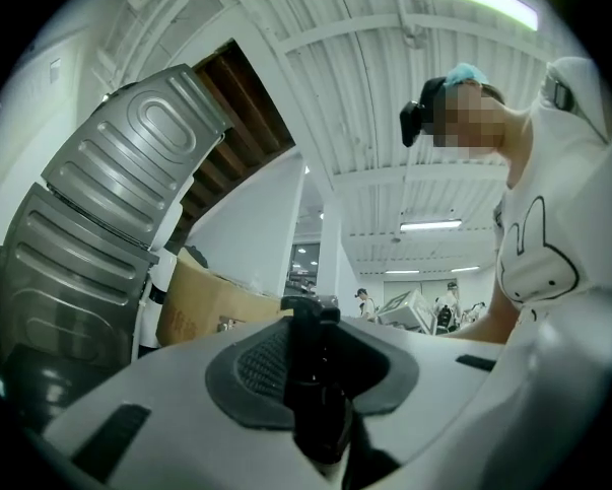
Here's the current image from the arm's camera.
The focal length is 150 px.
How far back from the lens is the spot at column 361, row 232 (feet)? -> 11.4 ft
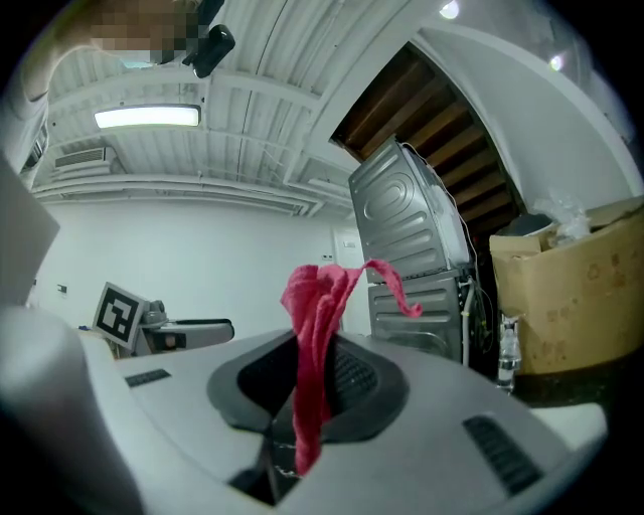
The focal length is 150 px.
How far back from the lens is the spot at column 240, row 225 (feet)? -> 6.7 ft
